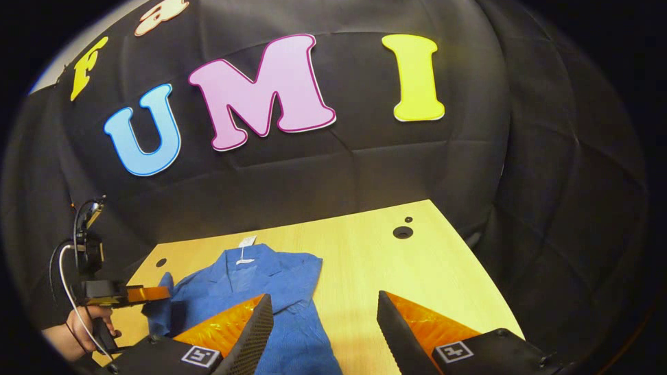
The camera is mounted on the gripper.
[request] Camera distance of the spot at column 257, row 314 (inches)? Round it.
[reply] around 4 inches
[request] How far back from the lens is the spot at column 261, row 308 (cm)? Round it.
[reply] around 11 centimeters
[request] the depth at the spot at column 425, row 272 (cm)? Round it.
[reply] around 40 centimeters
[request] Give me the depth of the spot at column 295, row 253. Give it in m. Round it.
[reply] around 0.53 meters
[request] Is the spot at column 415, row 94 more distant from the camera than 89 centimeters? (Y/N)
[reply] N
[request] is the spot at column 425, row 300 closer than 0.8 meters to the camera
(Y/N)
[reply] Y
